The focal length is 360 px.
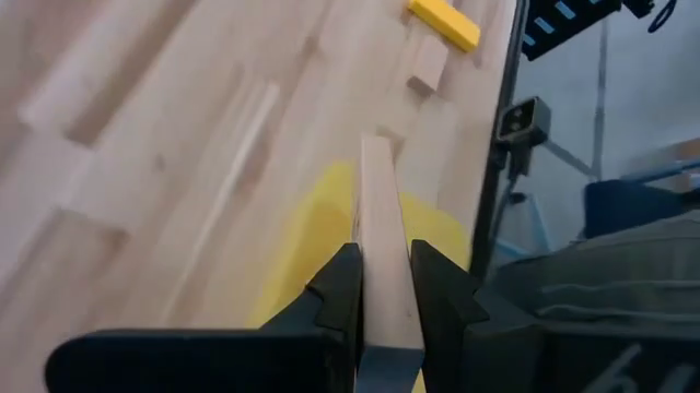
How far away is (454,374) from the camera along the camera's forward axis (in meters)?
0.065

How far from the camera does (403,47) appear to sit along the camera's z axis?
1.212ft

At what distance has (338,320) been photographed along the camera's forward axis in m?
0.062

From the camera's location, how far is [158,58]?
25.7 cm

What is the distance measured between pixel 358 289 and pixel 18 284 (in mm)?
227

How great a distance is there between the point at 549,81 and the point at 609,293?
5.828ft

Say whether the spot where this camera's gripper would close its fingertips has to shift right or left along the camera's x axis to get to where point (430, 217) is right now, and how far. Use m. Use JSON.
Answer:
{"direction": "right", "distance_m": 0.047}

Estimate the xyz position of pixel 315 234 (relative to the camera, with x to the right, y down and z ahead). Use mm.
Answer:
(-29, 27, 283)

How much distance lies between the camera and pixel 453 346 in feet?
0.214

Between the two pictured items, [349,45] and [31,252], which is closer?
[31,252]

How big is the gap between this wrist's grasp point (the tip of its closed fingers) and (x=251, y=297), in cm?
17.2

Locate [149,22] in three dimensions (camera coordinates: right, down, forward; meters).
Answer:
(-0.150, -0.132, 0.260)

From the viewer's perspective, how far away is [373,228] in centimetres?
11.0

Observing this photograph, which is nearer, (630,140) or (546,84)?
(546,84)

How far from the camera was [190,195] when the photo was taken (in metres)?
0.248

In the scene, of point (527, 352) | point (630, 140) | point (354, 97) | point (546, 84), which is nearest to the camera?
point (527, 352)

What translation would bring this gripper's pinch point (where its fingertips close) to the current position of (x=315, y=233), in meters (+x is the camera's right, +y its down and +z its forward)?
(-0.039, 0.008, 0.173)

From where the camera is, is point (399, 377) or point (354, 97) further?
point (354, 97)

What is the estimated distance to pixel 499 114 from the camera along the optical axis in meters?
0.406

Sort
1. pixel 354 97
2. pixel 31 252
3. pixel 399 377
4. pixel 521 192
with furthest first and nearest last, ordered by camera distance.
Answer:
pixel 521 192, pixel 354 97, pixel 31 252, pixel 399 377

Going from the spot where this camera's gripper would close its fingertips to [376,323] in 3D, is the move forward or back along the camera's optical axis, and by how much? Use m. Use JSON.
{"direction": "back", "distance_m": 0.031}

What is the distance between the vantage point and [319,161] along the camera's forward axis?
0.979ft

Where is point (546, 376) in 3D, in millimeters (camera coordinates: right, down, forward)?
(22, 20, 40)

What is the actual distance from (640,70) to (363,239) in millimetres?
3367

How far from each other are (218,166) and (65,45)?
12.4cm

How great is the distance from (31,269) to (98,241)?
35mm
